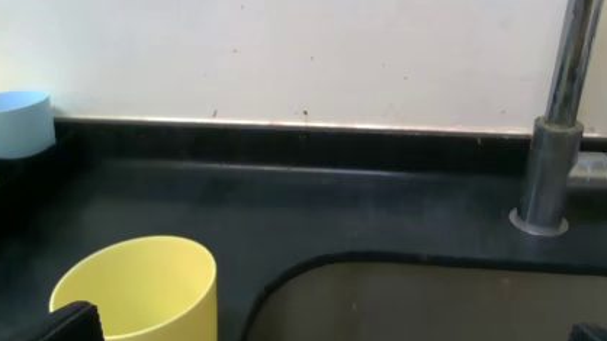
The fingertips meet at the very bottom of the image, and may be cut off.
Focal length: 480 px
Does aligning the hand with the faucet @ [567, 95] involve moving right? Yes
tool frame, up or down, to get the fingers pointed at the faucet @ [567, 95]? down
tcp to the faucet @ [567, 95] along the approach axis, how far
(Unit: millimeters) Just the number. 277
